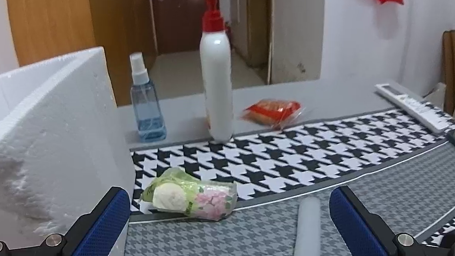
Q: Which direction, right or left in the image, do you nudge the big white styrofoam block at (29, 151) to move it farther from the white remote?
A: left
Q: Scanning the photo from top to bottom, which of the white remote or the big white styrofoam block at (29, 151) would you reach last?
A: the big white styrofoam block
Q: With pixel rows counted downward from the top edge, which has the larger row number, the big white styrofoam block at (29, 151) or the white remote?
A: the big white styrofoam block
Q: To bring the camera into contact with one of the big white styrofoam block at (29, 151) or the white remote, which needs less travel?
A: the big white styrofoam block
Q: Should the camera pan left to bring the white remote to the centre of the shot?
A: no
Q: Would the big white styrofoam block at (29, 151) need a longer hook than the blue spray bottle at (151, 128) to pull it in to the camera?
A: no
